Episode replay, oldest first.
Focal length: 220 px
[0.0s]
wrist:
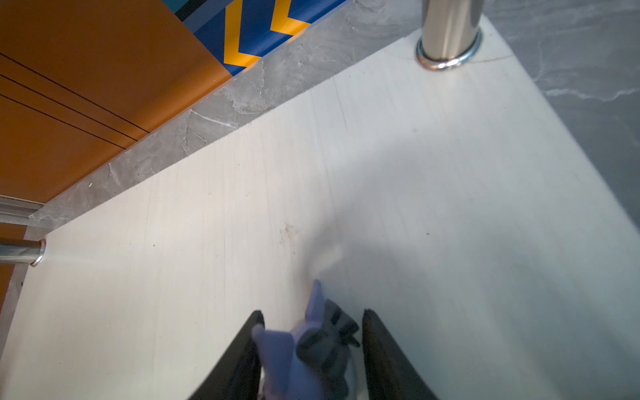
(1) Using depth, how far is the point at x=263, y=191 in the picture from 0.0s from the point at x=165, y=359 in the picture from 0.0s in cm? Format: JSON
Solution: {"result_cm": 11.9}
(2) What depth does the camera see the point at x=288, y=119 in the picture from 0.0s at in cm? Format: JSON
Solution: {"result_cm": 15.5}
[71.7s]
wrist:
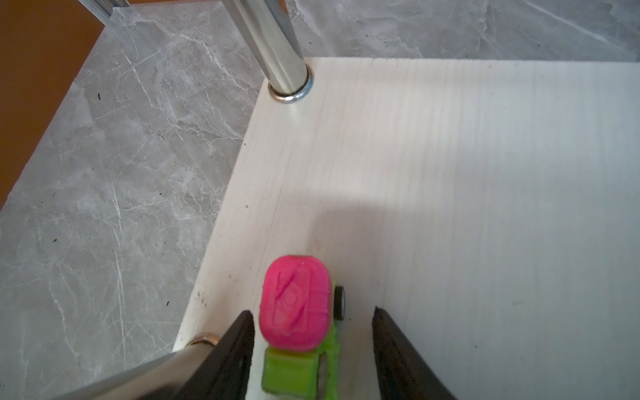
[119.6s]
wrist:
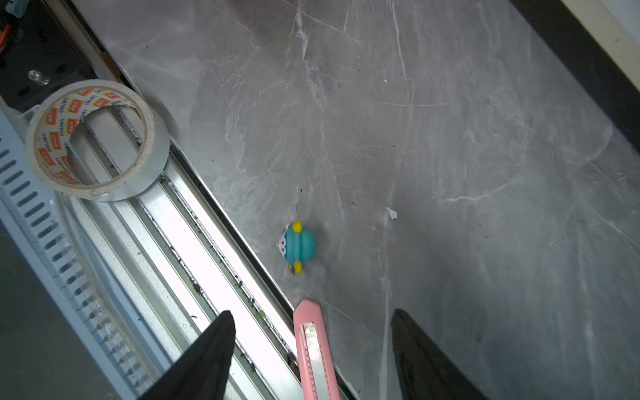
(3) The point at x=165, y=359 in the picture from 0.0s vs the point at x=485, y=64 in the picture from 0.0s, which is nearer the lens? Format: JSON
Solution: {"result": "point at x=485, y=64 in the picture from 0.0s"}
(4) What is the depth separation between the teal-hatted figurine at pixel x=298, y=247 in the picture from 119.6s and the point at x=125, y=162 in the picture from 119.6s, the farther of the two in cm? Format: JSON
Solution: {"result_cm": 4.2}
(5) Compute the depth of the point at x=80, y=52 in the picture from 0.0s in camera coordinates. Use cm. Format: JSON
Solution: {"result_cm": 28.5}
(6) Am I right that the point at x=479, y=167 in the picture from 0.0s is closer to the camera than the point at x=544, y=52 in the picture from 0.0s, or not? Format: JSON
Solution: {"result": true}
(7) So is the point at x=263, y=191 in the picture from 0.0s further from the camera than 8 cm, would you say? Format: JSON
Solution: {"result": true}
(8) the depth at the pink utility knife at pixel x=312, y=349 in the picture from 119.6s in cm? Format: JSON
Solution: {"result_cm": 19.0}
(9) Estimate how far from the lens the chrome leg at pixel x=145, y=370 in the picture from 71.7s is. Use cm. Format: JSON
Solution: {"result_cm": 8.1}
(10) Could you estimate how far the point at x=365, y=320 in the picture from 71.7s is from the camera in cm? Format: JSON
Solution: {"result_cm": 9.9}
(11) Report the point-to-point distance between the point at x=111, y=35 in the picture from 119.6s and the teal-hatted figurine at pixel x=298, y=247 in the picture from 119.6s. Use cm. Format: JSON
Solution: {"result_cm": 26.2}
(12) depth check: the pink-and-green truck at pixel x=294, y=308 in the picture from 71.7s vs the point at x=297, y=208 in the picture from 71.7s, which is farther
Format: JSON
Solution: {"result": "point at x=297, y=208 in the picture from 71.7s"}
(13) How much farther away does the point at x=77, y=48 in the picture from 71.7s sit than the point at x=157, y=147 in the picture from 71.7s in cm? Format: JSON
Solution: {"result_cm": 9.7}
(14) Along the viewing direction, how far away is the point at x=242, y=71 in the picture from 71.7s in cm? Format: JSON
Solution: {"result_cm": 25.2}
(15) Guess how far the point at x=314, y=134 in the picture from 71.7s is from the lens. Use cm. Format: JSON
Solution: {"result_cm": 13.3}
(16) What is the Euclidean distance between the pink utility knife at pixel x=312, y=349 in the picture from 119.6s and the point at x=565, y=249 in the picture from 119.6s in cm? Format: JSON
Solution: {"result_cm": 26.6}
